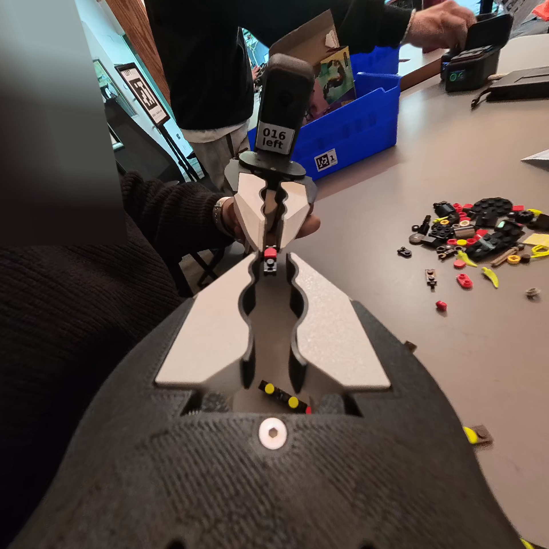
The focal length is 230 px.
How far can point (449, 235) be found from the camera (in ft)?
0.801

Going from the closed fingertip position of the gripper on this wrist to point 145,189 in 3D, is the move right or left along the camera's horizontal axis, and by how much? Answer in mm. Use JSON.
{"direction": "left", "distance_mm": 220}

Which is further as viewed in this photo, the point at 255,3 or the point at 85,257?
the point at 255,3

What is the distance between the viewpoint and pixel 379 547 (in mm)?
37

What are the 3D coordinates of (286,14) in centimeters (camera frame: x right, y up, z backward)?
(2.8, 58.3, -51.6)

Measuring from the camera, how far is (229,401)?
0.200 meters

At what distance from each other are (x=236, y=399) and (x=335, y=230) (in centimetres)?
25.2

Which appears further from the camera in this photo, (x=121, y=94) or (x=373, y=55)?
(x=121, y=94)

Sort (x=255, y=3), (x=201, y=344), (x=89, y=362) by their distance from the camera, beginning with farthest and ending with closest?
(x=255, y=3) → (x=89, y=362) → (x=201, y=344)

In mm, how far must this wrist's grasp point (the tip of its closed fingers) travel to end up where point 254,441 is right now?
115

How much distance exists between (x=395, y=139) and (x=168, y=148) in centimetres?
331.2

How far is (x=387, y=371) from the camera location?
2.65 inches

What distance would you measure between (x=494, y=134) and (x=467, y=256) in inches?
10.17

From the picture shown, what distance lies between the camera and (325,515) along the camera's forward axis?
0.129ft

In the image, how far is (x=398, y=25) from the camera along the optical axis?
0.484m

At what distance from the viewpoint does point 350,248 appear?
298 mm

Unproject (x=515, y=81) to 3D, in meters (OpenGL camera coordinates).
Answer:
(0.390, 0.312, -0.373)

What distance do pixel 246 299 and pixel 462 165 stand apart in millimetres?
388

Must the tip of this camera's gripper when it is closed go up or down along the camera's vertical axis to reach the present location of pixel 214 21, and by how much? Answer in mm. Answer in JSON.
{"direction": "up", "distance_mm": 639}

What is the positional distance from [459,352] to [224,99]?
0.921 meters

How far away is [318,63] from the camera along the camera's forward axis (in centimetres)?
45.4

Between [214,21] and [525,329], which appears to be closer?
[525,329]

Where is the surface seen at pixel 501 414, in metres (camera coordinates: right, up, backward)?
(0.141, -0.087, -0.144)

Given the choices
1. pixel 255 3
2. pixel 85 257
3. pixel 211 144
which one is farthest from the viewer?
pixel 211 144

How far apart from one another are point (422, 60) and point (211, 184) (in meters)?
1.014

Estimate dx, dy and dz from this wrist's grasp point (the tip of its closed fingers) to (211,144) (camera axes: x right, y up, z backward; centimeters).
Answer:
(-23.7, 47.3, -71.0)

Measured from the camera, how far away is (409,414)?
57 mm
